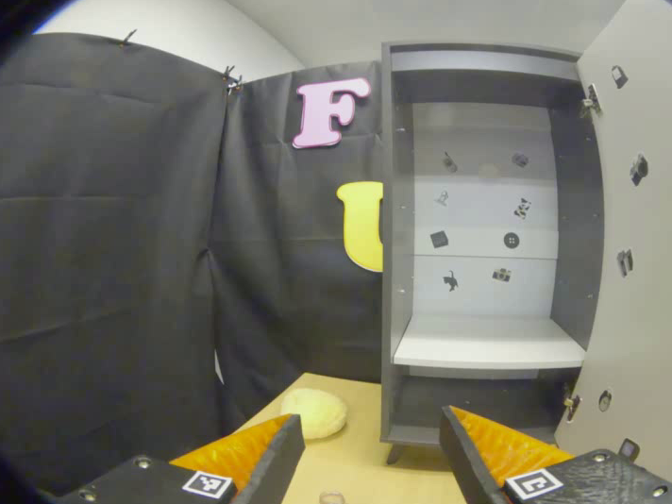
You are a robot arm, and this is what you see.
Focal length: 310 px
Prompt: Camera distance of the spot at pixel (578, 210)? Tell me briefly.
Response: It's about 474 mm away.

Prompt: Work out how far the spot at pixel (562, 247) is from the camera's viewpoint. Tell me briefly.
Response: Estimated at 564 mm.

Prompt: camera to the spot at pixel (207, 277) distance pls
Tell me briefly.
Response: Roughly 1091 mm from the viewpoint.

